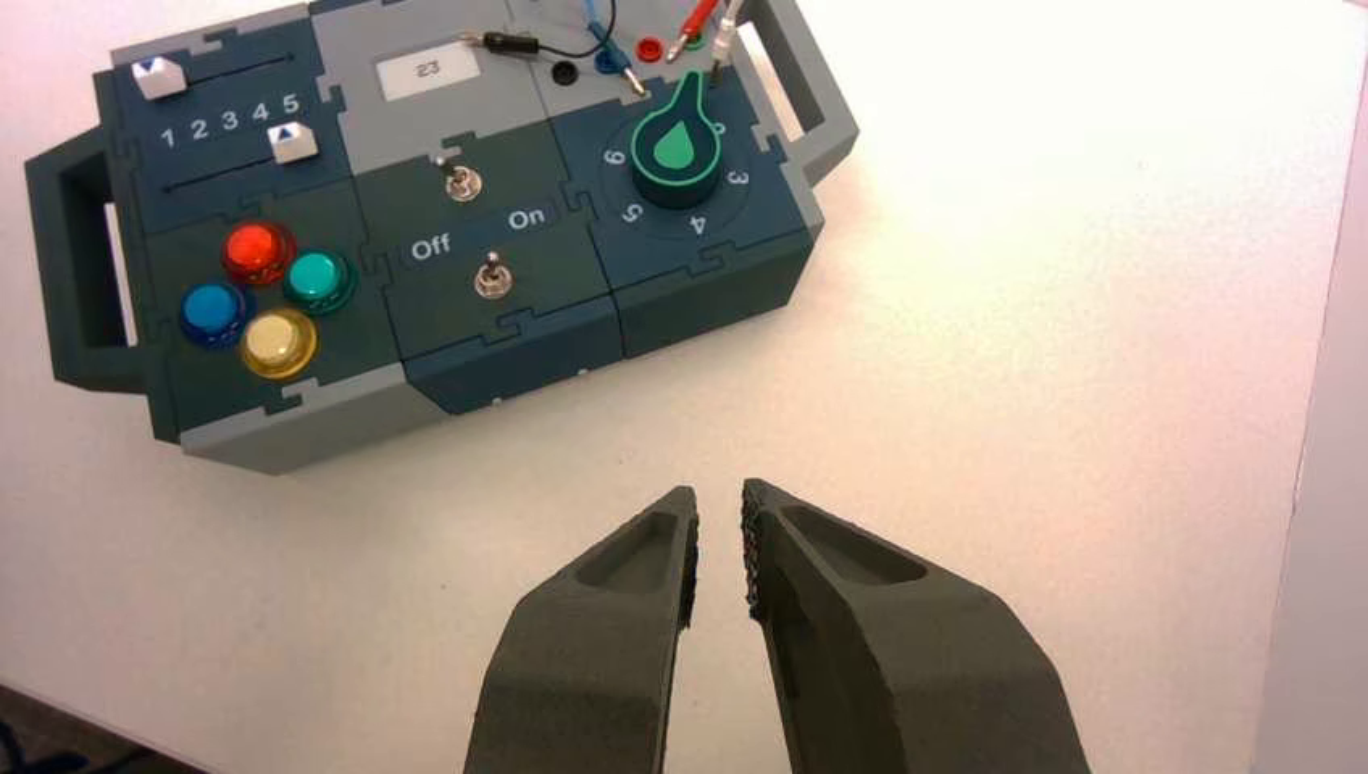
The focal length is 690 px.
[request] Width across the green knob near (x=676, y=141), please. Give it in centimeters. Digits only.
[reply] 4.1
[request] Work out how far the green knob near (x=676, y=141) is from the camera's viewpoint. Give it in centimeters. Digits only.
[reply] 31.8
